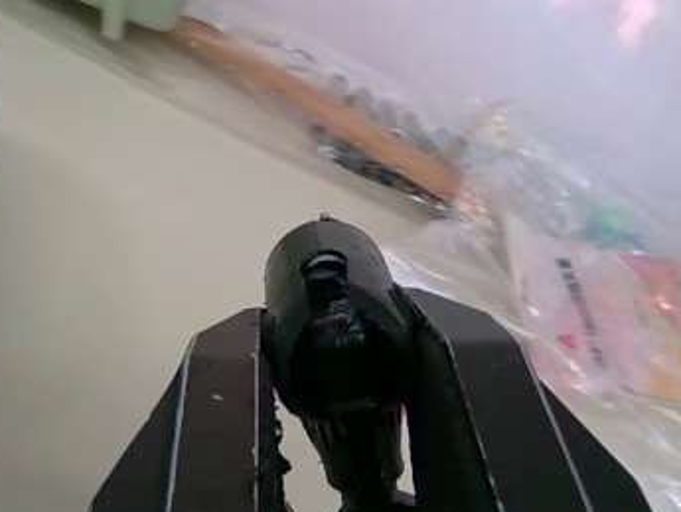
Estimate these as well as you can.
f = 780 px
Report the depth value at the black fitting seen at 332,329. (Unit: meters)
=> About 0.091m from the camera.
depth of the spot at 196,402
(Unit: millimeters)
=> Roughly 75mm.
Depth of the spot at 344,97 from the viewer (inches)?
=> That's 22.9in.
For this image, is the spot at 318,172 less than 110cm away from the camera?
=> Yes.
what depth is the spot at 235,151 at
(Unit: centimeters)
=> It's roughly 47.0cm from the lens.
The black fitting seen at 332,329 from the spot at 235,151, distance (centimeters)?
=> The distance is about 39.0cm.
